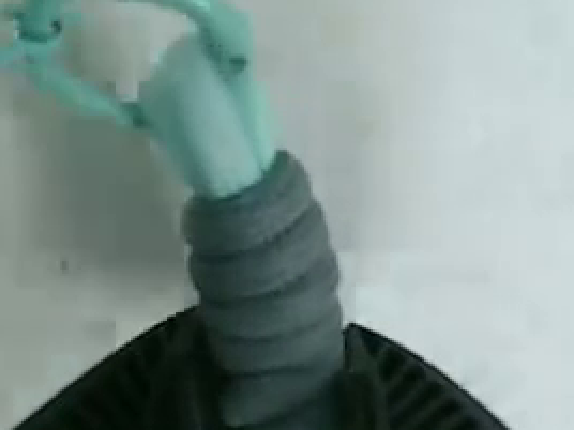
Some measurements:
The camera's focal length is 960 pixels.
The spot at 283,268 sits 4.7 inches from the camera.
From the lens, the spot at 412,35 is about 5.8 inches away.
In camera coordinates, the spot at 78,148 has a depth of 5.7 inches.
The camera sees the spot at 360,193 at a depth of 5.9 inches.
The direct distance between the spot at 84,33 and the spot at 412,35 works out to 1.9 inches.
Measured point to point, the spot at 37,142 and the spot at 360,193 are 2.0 inches apart.
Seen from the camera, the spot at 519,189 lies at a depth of 6.1 inches.
